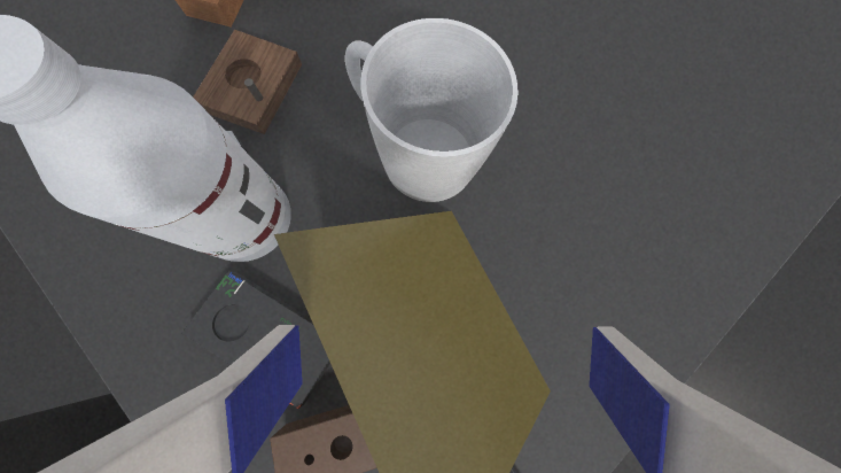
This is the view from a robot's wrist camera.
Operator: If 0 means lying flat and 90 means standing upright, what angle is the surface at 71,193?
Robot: ~59°
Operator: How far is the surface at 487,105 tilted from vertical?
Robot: ~4°
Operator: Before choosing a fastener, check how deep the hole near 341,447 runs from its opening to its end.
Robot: ~1.3 cm
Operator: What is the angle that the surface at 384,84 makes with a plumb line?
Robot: ~3°
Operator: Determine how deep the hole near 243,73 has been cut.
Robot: ~0.9 cm
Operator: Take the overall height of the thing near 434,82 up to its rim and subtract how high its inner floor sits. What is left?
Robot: ~9.9 cm
